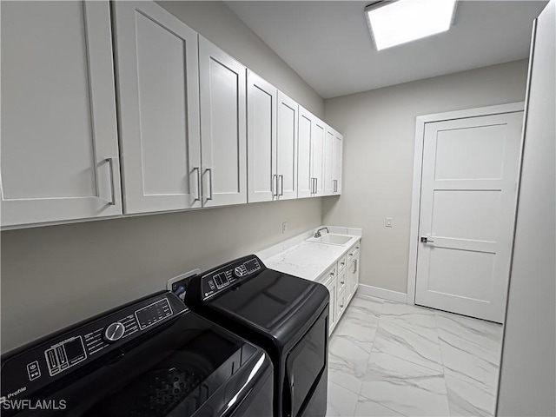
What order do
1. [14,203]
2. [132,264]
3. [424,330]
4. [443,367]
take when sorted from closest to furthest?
[14,203], [132,264], [443,367], [424,330]

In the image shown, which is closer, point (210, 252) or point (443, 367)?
point (210, 252)

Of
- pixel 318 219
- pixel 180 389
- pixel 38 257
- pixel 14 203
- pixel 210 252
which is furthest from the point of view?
pixel 318 219

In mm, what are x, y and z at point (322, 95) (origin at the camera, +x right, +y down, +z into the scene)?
(652, -1640, 3279)

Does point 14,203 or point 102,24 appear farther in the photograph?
point 102,24

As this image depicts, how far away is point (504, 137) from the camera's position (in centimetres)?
245

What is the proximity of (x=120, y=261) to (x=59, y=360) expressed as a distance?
1.51 feet

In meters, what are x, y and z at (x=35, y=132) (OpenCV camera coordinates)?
(-0.65, -0.20, 0.60)

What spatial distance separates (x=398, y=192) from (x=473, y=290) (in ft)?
4.73

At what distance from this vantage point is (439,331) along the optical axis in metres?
2.49

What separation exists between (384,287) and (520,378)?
2.39 m

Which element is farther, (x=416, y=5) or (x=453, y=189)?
(x=453, y=189)

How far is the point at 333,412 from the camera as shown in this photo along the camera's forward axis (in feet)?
5.27

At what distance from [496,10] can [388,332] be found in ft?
9.78

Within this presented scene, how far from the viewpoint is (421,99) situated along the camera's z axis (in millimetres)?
2801

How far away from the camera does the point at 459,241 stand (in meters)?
2.72

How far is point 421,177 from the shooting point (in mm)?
2852

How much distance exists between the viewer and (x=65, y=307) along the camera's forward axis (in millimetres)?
934

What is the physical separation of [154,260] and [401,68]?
10.0 feet

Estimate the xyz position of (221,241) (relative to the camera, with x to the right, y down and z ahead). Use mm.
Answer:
(-421, 245, 1691)

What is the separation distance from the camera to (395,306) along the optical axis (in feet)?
9.83

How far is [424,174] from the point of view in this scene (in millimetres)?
2836

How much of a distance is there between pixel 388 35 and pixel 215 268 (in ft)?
7.90
